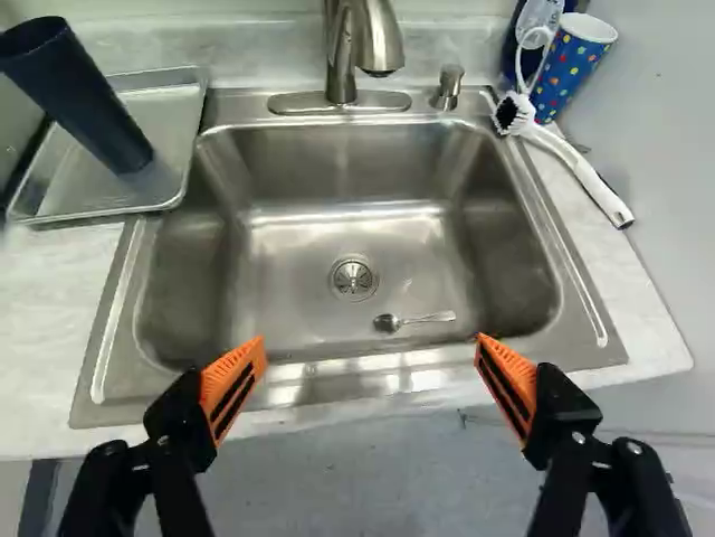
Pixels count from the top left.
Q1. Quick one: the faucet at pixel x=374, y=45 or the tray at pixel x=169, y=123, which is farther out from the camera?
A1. the tray

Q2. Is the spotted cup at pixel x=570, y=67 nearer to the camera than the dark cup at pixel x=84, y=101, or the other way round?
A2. the dark cup

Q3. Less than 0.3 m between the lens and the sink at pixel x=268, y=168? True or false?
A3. false

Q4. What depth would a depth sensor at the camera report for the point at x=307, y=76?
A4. 0.507 m

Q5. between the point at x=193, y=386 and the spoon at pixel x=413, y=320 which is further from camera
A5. the spoon at pixel x=413, y=320

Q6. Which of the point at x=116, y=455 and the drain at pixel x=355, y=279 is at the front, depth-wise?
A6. the point at x=116, y=455

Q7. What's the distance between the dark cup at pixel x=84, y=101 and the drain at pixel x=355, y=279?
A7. 0.467 m

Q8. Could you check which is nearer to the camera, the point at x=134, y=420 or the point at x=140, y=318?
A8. the point at x=134, y=420

